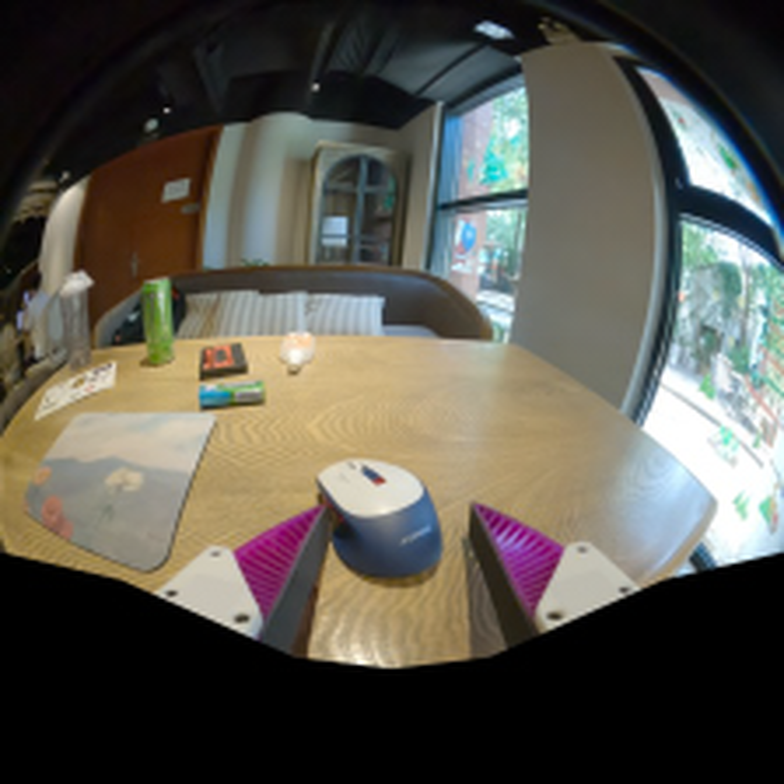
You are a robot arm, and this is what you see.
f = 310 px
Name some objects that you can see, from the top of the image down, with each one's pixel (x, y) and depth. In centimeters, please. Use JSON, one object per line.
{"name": "white paper card", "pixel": [173, 190], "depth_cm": 193.7}
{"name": "glass door cabinet", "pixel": [355, 190], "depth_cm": 224.5}
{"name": "green can", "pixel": [155, 295], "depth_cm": 37.9}
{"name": "brown sofa", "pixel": [432, 302], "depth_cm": 145.7}
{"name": "striped cushion", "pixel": [327, 313], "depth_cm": 128.1}
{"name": "striped cushion", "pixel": [232, 313], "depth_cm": 118.3}
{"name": "black and red box", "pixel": [215, 362], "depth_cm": 41.7}
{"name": "blue and green battery pack", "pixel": [239, 393], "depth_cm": 33.2}

